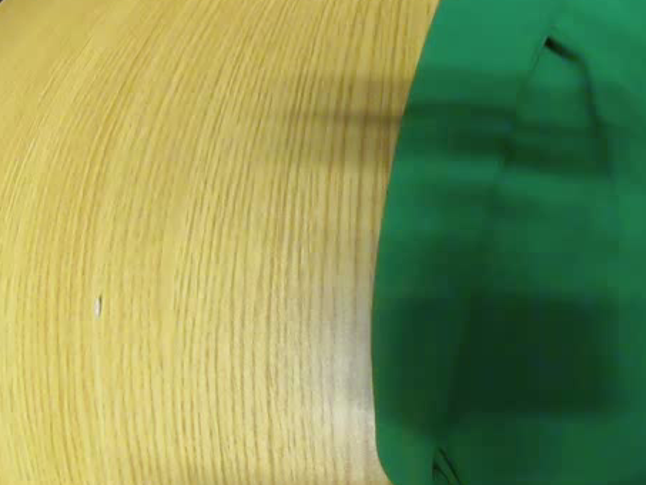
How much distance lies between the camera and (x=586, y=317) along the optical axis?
0.14 m

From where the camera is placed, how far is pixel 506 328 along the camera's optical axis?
15.0 centimetres

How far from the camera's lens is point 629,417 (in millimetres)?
125

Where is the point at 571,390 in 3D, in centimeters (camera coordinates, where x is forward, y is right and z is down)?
(13.5, 8.7, 5.8)

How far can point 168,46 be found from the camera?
0.835 ft

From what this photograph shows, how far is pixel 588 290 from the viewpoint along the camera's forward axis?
145 mm

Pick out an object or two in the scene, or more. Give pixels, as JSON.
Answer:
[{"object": "counter", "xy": [130, 247]}]

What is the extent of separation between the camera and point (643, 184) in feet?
0.50

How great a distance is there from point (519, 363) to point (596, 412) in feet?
0.12

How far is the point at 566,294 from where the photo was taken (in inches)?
5.77

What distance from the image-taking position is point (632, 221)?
0.490ft

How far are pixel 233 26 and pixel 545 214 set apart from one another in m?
0.22

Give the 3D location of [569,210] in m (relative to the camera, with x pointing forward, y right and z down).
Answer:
(0.158, 0.093, -0.018)
